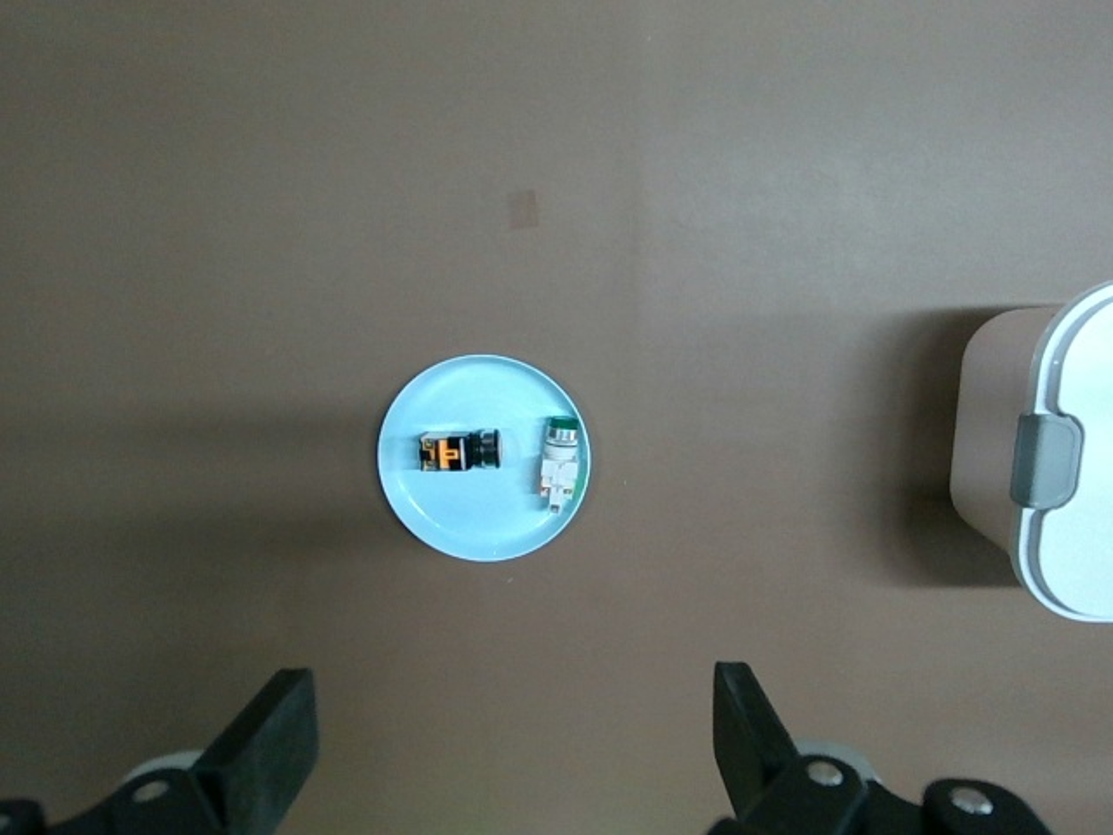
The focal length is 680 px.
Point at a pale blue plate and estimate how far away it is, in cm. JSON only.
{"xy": [487, 522], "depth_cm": 61.5}
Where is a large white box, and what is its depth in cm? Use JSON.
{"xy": [1065, 456], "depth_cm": 44.8}
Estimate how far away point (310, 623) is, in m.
0.635
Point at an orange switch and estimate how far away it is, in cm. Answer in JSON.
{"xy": [458, 453], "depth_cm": 57.1}
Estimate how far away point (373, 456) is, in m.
0.607
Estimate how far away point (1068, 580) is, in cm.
46.3
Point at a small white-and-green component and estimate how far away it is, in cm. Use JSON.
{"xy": [557, 467], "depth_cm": 57.1}
